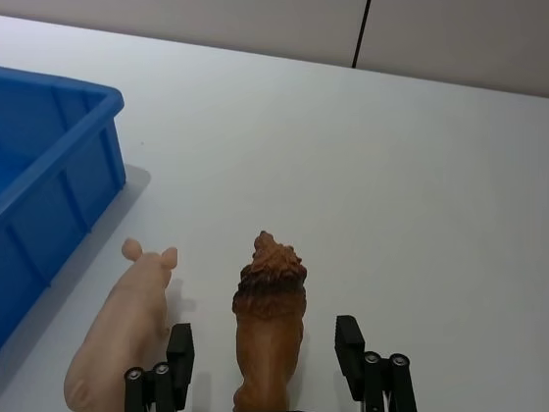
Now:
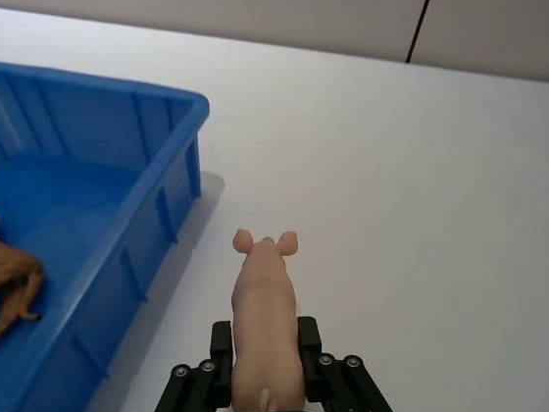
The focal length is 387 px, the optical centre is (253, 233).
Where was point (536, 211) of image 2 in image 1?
[451, 206]
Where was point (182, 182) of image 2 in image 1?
[97, 174]
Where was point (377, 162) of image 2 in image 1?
[305, 159]
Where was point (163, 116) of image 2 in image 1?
[82, 109]
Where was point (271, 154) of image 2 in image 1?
[201, 151]
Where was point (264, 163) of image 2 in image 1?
[193, 159]
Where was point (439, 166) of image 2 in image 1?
[365, 163]
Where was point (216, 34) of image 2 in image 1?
[170, 39]
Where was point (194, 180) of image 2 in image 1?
[114, 173]
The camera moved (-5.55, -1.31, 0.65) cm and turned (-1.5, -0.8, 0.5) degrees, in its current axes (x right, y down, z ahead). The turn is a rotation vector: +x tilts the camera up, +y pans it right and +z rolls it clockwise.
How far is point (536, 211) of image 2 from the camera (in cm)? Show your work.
Match in image 1: (451, 206)
Lens distortion: small
With the camera's turn undone = (451, 206) rotated by (1.5, 0.8, -0.5) degrees = (458, 194)
Shift in x = 458 - 536 = -78 px
Pixels from centre = 458 - 253 = 205 px
Depth = (focal length * move right - pixels from centre * move ahead) / shift = (387 * (-5.55) - 205 * 0.65) / (-78) = (-2147.85 - 133.25) / (-78) = -2281.1 / (-78) = 29.2 cm
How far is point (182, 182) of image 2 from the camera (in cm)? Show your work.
Match in image 1: (97, 174)
Lens distortion: small
With the camera's turn undone = (97, 174) rotated by (1.5, 0.8, -0.5) degrees = (102, 165)
Shift in x = 102 - 182 = -80 px
Pixels from centre = 102 - 253 = -151 px
Depth = (focal length * move right - pixels from centre * move ahead) / shift = (387 * (-5.55) - (-151) * 0.65) / (-80) = (-2147.85 - (-98.15)) / (-80) = -2049.7 / (-80) = 25.6 cm
